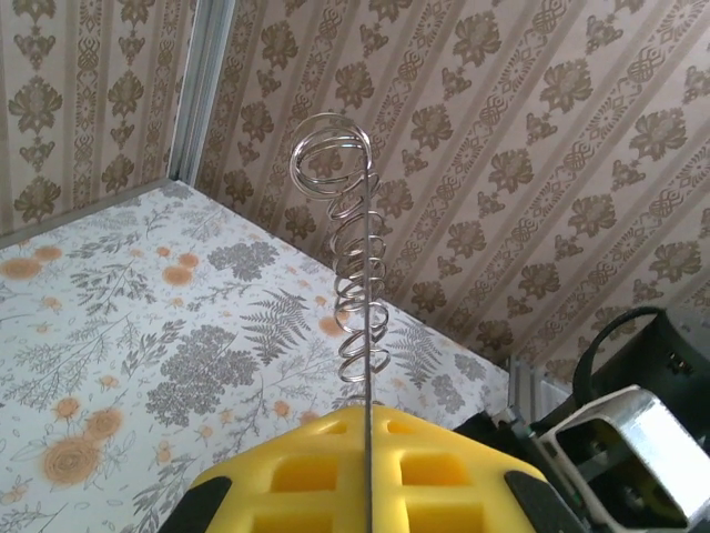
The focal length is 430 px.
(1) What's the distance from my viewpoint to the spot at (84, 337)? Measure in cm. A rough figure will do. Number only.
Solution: 49
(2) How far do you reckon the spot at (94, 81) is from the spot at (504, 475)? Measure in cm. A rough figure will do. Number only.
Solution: 71
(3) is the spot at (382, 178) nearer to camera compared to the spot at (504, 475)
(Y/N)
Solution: N
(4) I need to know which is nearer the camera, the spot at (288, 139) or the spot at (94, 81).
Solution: spot at (94, 81)
